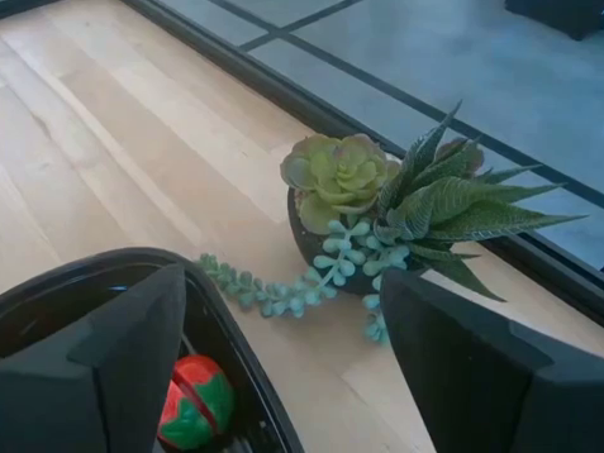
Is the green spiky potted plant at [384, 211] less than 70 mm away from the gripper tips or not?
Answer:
nope
